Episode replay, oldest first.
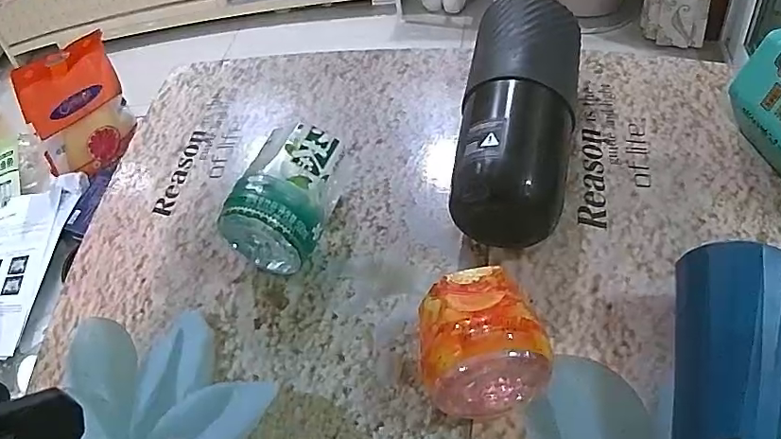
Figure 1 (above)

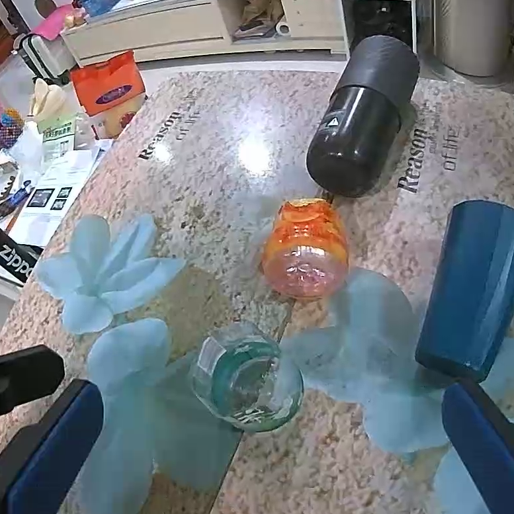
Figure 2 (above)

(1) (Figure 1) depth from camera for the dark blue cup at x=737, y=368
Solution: Close to 9.8 inches.
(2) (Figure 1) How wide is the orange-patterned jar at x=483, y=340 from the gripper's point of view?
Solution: roughly 2.5 inches
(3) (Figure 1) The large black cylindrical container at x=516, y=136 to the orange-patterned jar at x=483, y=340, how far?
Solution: About 4.8 inches, straight-line.
